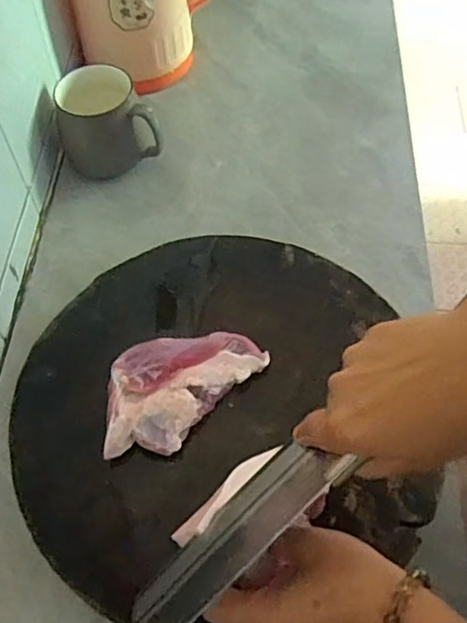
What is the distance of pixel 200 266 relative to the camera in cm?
52.6

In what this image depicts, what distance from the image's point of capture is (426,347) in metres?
0.280

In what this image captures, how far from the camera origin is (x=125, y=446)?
432mm

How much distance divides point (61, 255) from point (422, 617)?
0.449 metres

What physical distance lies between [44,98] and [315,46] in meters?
0.355

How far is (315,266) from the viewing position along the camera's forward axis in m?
0.530

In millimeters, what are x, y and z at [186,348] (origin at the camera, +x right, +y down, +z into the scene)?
(-38, 29, 457)

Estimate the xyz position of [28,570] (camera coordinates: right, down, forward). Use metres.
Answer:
(-0.160, 0.201, 0.441)

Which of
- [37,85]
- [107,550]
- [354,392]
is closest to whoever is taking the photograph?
[354,392]

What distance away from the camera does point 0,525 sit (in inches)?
18.04

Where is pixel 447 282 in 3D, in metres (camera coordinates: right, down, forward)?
(0.539, -0.073, 1.496)

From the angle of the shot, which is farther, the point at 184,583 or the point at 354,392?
the point at 184,583

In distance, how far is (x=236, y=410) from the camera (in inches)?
18.42

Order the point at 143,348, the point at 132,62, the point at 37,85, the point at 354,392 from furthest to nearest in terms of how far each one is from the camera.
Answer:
the point at 132,62
the point at 37,85
the point at 143,348
the point at 354,392

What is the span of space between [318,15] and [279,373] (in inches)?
21.08

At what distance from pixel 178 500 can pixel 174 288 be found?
184 millimetres

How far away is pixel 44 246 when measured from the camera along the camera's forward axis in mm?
593

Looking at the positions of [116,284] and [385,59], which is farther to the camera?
[385,59]

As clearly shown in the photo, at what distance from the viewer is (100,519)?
0.422 metres

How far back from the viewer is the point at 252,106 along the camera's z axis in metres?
0.694

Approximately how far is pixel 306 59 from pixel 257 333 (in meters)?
0.415

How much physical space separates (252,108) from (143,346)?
36.9 centimetres

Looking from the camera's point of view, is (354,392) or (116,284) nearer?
(354,392)
